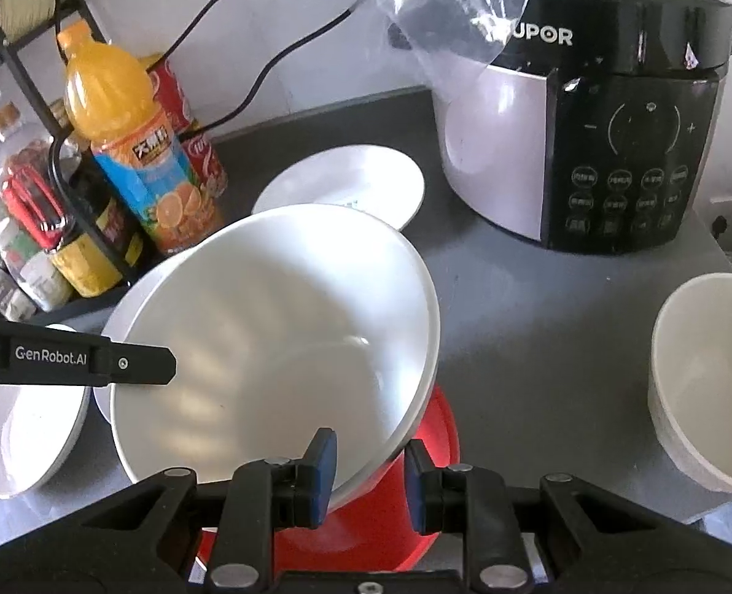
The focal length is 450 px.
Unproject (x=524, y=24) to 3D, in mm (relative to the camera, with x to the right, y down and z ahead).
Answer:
(88, -157, 215)

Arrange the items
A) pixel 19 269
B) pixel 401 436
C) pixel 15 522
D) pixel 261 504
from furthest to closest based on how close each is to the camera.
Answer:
1. pixel 19 269
2. pixel 15 522
3. pixel 401 436
4. pixel 261 504

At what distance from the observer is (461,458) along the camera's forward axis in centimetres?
29.3

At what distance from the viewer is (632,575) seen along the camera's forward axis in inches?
1.85

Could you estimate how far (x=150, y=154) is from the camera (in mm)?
378

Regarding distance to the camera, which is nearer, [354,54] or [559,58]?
[559,58]

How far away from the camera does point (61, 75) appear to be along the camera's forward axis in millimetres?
436

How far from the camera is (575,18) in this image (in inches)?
7.79

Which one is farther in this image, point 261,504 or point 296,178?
point 296,178

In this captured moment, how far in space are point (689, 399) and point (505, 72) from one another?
26.2 cm

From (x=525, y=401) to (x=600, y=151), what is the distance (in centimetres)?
18.1

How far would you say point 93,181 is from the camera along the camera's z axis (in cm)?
40.7

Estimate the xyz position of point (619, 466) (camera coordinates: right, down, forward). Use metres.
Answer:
(0.173, 0.112, 0.261)

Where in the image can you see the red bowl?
[405, 518]

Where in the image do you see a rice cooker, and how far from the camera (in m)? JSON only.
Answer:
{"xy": [589, 132], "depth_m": 0.252}

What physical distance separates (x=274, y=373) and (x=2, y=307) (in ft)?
1.64

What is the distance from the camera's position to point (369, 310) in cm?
19.9

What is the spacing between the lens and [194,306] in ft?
0.67

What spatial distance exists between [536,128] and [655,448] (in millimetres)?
235
